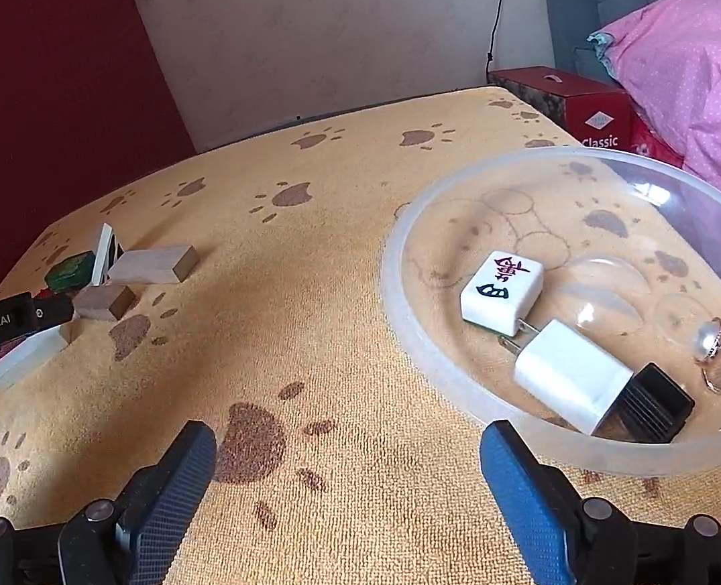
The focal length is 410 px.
<question>Is the camera closer to the spot at pixel column 620, row 427 than to the spot at pixel column 381, row 151? True or false?</question>
<answer>true</answer>
<question>What margin of depth does the spot at pixel column 373, row 244 have over the spot at pixel column 361, row 527? (in centimeters)</question>
<answer>about 13.2 cm</answer>
<question>What's the range from the camera to the spot at pixel column 611, row 456? (in centimeters)</question>
<answer>about 10.1 cm</answer>
<question>Tell me how far into the scene the spot at pixel column 21, row 194 sits, measured from the camera. (in centimeters)</question>
<answer>about 56.1 cm</answer>
